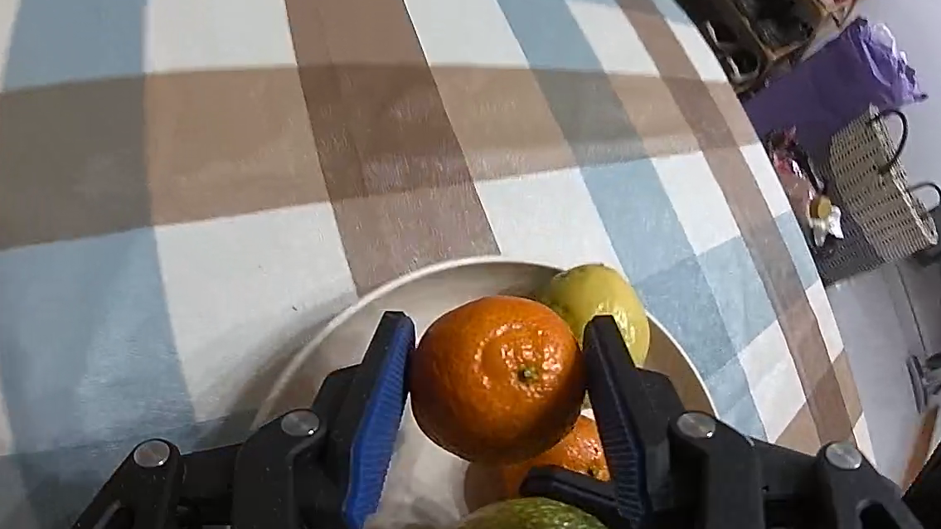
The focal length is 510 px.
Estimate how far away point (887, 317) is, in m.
1.62
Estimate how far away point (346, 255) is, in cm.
17.4
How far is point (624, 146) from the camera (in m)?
0.29
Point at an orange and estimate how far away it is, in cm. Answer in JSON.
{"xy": [499, 368], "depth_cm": 10.5}
